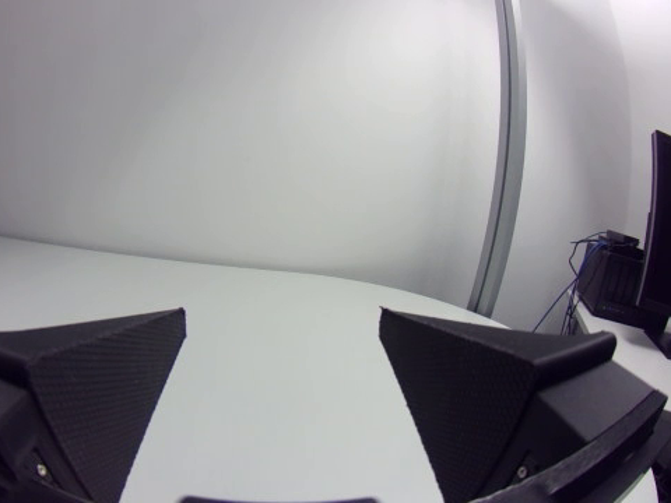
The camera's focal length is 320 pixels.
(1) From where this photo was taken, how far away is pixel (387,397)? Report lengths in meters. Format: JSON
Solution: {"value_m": 0.36}
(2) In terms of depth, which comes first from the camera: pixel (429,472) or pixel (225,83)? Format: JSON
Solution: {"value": "pixel (429,472)"}
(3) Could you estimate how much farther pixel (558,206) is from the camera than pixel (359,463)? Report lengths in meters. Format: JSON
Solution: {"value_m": 0.70}
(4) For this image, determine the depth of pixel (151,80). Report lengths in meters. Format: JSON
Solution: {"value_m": 0.60}
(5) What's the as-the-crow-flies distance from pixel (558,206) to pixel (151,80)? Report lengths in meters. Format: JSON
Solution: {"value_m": 1.35}
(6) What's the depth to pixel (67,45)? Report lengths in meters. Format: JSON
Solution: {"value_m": 0.49}
